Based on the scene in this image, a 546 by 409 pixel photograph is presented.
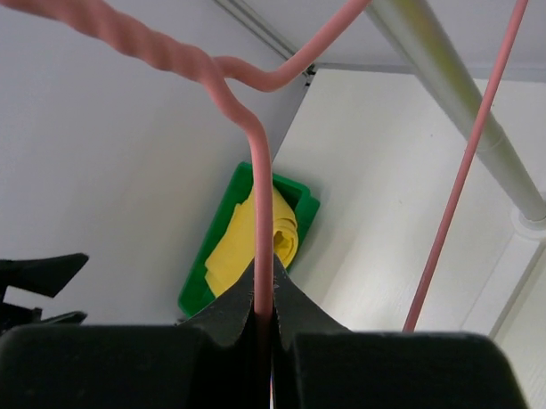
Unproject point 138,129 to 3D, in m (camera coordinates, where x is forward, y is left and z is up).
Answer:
(0.702, 0.270, 0.150)

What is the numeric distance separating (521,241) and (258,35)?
2.093 feet

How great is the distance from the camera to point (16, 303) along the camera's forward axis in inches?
26.57

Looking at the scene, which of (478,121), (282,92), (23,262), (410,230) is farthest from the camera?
(282,92)

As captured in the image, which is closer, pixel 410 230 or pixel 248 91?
pixel 410 230

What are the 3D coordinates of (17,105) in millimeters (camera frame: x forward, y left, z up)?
(583, 429, 166)

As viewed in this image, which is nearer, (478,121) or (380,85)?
(478,121)

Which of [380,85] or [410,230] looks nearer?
[410,230]

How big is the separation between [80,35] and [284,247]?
0.506 m

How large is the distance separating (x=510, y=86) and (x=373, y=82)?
244 millimetres

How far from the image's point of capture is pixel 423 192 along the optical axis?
536mm

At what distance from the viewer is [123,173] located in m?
0.713

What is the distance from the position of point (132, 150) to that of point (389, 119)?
0.502 m

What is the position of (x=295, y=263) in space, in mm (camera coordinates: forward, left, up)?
(679, -43, -115)

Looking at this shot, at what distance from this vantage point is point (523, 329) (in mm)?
398

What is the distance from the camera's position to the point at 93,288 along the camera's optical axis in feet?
2.481

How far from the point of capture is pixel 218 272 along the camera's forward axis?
30.20 inches

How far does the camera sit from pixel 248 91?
810 millimetres

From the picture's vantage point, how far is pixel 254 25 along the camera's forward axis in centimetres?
74.7

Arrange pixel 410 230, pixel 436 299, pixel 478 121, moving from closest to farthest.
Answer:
pixel 478 121 → pixel 436 299 → pixel 410 230

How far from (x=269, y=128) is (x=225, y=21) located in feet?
0.845

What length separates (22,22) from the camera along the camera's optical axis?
55.3 cm

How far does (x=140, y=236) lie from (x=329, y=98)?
1.685ft
